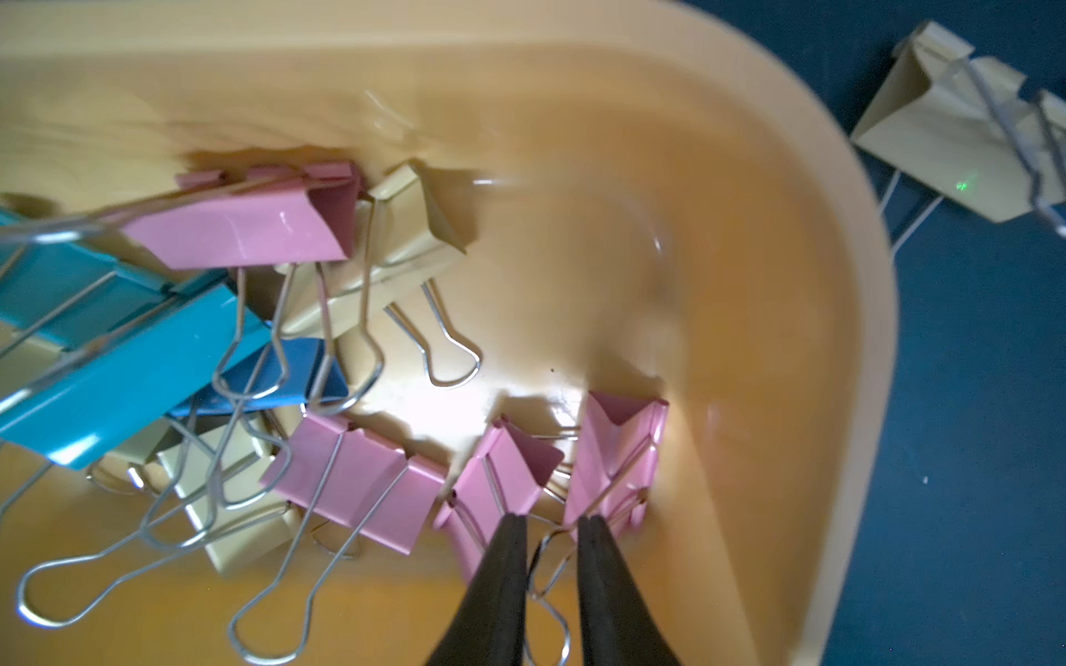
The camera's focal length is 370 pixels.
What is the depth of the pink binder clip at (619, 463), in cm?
12.5
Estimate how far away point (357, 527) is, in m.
0.137
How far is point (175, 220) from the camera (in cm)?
9.2
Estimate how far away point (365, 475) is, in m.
0.135
